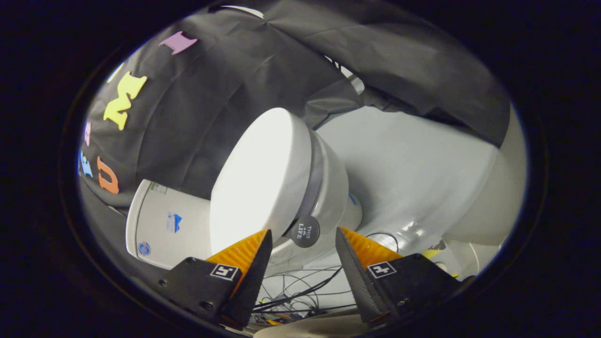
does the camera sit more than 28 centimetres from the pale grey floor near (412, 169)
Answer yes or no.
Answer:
yes
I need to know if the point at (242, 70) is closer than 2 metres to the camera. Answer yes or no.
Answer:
yes
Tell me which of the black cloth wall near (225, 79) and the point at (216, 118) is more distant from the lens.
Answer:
The point at (216, 118) is further.
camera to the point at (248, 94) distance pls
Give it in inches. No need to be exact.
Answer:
Approximately 30 inches.
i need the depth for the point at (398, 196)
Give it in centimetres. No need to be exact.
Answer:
Estimated at 49 centimetres.
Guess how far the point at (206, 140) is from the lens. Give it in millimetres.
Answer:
Depth: 806 millimetres.
